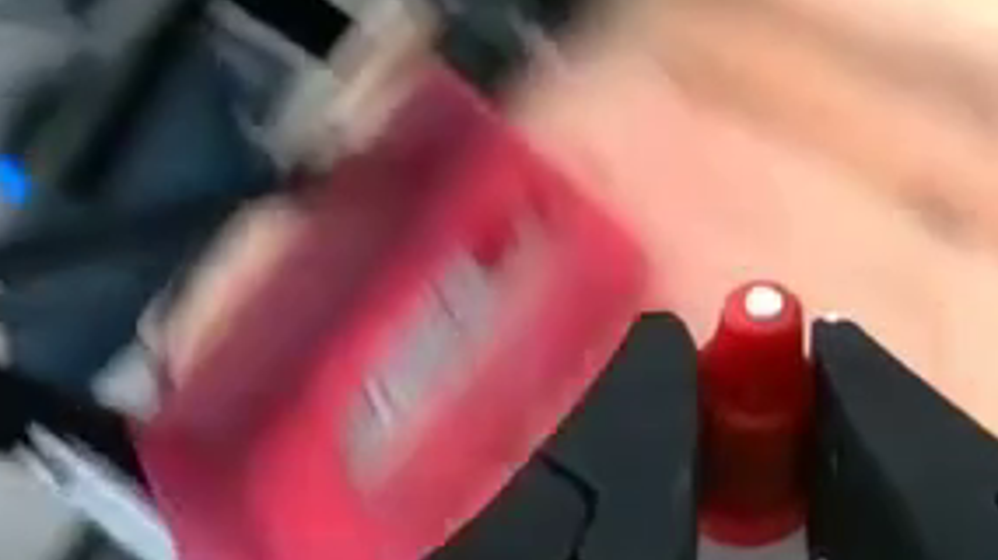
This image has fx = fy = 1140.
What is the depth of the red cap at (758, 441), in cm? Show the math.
Actual span ≈ 2.3 cm
Opposite edges: (758, 285), (758, 544)
Span in the image = 544 - 285 = 259 px
Distance = focal length · actual span / span in the image = 1140 · 2.3 / 259 = 10.1 cm
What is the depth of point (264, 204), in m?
0.602
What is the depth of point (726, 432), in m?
0.095
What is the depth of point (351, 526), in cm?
55.5
